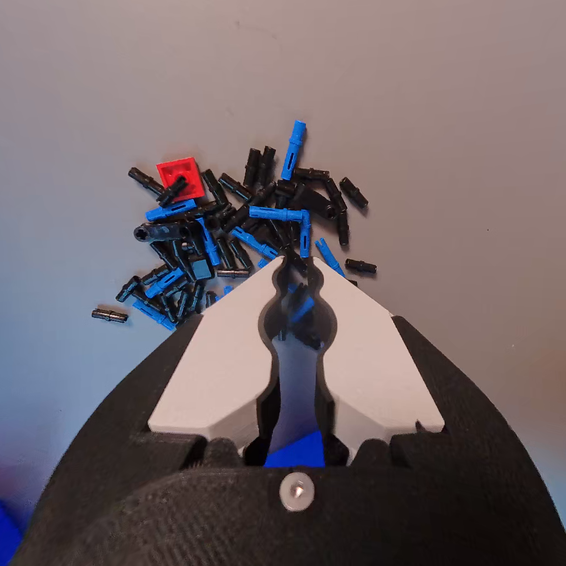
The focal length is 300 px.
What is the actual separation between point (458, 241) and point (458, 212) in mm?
15

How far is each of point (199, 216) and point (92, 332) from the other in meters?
0.10

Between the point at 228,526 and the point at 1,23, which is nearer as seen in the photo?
the point at 228,526

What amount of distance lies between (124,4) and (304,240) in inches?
4.30

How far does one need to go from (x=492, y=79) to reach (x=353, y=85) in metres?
0.06

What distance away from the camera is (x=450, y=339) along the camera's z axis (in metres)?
0.18

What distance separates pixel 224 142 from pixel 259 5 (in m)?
0.05

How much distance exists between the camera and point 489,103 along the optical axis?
124mm

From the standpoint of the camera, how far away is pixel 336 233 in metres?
0.15

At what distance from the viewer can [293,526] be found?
0.150 ft

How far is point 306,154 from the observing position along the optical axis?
134mm

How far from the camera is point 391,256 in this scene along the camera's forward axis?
0.507 feet

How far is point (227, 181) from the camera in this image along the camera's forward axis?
135 mm

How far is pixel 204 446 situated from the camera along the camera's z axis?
0.205 feet

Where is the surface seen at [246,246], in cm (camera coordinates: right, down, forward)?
(-1.8, -1.8, 15.2)

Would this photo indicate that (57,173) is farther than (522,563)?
Yes

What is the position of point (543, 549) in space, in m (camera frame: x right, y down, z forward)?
(0.041, 0.042, 0.044)

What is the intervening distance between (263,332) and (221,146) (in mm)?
89

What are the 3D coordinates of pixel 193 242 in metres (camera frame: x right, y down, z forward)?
(-0.041, -0.019, 0.141)

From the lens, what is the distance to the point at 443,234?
0.15 meters
